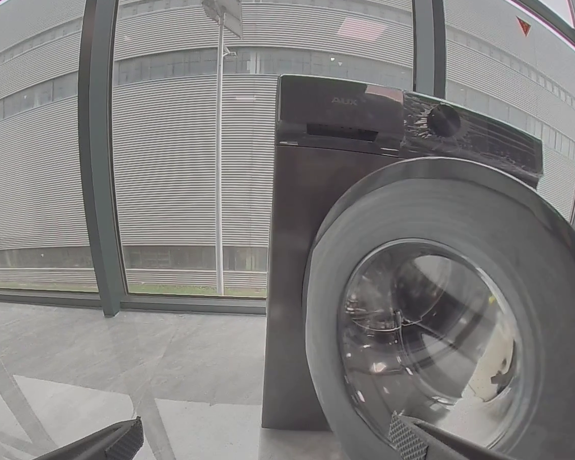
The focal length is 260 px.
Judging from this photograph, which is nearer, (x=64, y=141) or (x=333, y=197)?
(x=333, y=197)

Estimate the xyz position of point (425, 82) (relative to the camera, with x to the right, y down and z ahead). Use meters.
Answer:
(0.614, -0.676, 1.077)

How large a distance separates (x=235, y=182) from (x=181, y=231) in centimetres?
35.0

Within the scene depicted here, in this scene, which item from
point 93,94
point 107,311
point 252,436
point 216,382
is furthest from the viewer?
point 107,311

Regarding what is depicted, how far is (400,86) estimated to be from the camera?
1152 millimetres

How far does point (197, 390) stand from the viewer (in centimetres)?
71.8

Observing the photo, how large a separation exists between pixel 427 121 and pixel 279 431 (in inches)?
31.99

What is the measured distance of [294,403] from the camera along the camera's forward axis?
56.5 cm

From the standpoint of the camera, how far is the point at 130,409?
0.589 m

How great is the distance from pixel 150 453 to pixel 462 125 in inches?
40.31

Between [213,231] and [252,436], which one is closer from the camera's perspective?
[252,436]

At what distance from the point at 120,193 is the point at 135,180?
103 millimetres

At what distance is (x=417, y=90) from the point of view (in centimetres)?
113.9

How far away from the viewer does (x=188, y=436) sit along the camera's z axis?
1.778ft

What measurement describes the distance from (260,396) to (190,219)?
2.802 feet

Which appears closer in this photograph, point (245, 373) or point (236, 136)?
point (245, 373)

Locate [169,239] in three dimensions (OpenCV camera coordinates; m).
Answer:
(-0.577, 0.030, 1.228)

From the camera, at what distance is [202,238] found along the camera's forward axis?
124.2 centimetres

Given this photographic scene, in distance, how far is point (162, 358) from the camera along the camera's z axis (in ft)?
2.810

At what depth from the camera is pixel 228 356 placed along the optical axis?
0.920m

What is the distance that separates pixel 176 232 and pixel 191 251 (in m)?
0.119

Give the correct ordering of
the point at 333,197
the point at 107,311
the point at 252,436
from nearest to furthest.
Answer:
the point at 333,197 → the point at 252,436 → the point at 107,311

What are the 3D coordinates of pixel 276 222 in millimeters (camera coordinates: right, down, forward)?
(-19, -14, 476)
